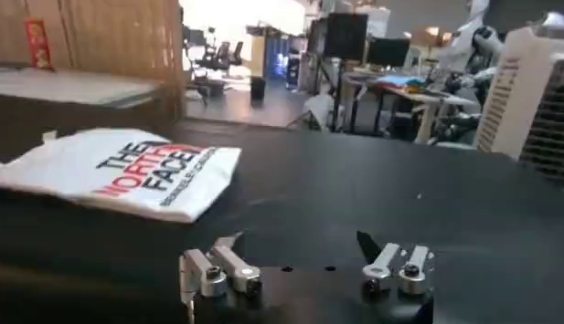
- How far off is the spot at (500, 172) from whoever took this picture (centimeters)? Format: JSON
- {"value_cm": 60.6}
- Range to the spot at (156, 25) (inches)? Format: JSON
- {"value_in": 56.8}
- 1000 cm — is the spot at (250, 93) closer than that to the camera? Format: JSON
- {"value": true}
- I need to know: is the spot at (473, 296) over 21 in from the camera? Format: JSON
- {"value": false}
